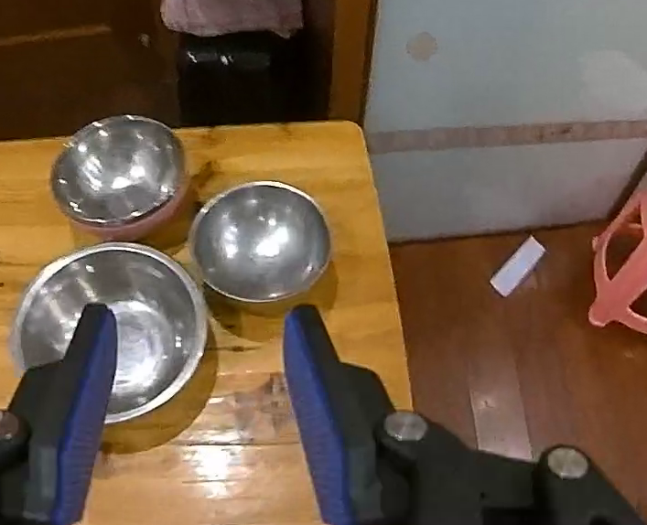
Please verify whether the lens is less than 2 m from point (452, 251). yes
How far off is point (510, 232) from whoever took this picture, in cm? about 136.5 cm
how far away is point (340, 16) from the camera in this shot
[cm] about 74.0 cm
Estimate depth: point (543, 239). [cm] about 136.1 cm
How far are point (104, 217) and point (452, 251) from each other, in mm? about 1000 mm
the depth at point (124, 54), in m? about 1.472 m
